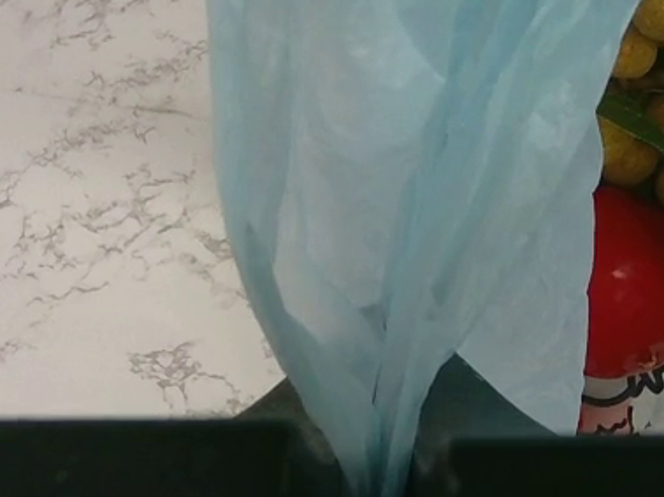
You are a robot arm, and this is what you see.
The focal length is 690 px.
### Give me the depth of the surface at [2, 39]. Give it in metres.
The depth is 0.480 metres.

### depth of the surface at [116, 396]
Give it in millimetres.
Depth: 441 millimetres.

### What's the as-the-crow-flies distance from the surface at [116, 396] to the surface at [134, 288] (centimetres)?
Looks like 6.7 centimetres.

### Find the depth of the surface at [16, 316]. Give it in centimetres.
Its depth is about 47.7 centimetres.

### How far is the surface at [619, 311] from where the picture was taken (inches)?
About 9.0 inches.

